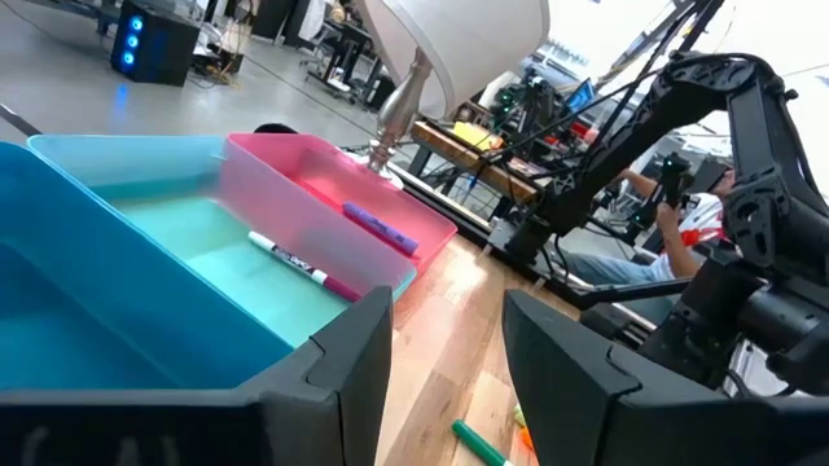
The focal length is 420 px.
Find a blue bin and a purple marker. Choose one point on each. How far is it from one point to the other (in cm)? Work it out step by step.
Blue bin: pixel (119, 322), depth ≈ 25.9 cm
Purple marker: pixel (407, 241), depth ≈ 57.3 cm
Difference across the image ≈ 17.9 cm
Depth difference = 57.3 - 25.9 = 31.4 cm
Distance = √(difference across the image² + depth difference²) = √(17.9² + 31.4²) = 36.1 cm
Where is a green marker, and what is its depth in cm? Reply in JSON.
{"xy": [476, 445], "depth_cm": 32.2}
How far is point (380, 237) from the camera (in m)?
0.58
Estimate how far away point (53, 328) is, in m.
0.24
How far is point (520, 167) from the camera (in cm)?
204.3
